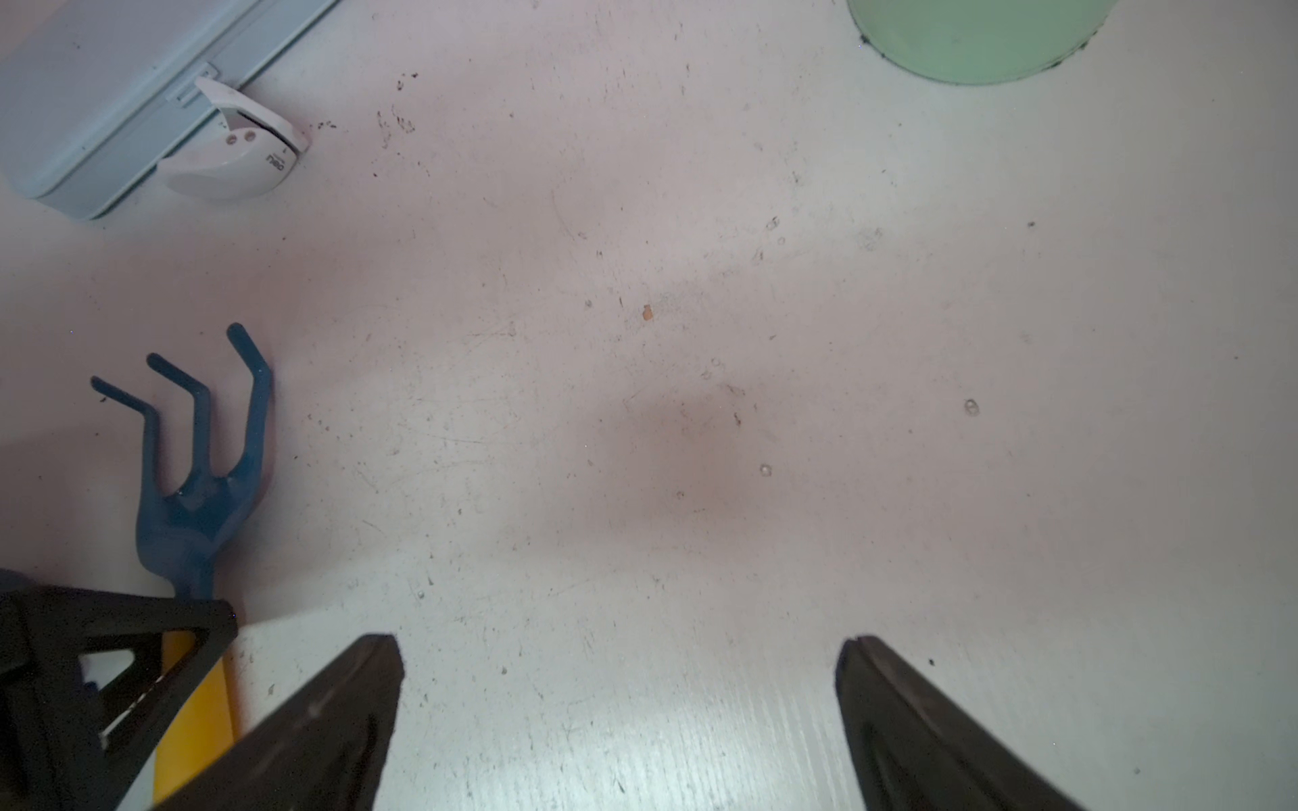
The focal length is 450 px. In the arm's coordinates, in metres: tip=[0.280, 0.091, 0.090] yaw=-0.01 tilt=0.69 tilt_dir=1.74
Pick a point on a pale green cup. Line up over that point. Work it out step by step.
Pale green cup: at (957, 40)
Going straight down, the gripper lands at: (660, 596)
Offset right in the image ≈ 0.120 m
Offset up in the image ≈ 0.199 m
Image right, in the arm's axes = (cos(yaw), sin(yaw)) = (cos(-0.01), sin(-0.01)) = (1.000, -0.010)
Image up, in the arm's axes = (-sin(yaw), cos(yaw)) = (0.010, 1.000)
Move = offset right * image right + offset up * image up = 0.120 * (1.000, -0.010) + 0.199 * (0.010, 1.000) = (0.122, 0.198) m
Target = tip + move = (0.280, 0.091) + (0.122, 0.198) = (0.402, 0.289) m
Length of the move = sqrt(0.122^2 + 0.198^2) = 0.233 m
Already lined up (within 0.02 m)? 0.233 >= 0.02, so no
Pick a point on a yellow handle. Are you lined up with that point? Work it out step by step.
Yellow handle: at (196, 741)
Going straight down, the gripper lands at: (660, 596)
Offset right in the image ≈ -0.181 m
Offset up in the image ≈ -0.055 m
Image right, in the arm's axes = (cos(yaw), sin(yaw)) = (cos(-0.01), sin(-0.01)) = (1.000, -0.010)
Image up, in the arm's axes = (-sin(yaw), cos(yaw)) = (0.010, 1.000)
Move = offset right * image right + offset up * image up = -0.181 * (1.000, -0.010) + (-0.055) * (0.010, 1.000) = (-0.182, -0.053) m
Target = tip + move = (0.280, 0.091) + (-0.182, -0.053) = (0.098, 0.038) m
Length of the move = sqrt((-0.182)^2 + (-0.053)^2) = 0.190 m
Lined up (within 0.02 m)? 0.190 >= 0.02, so no
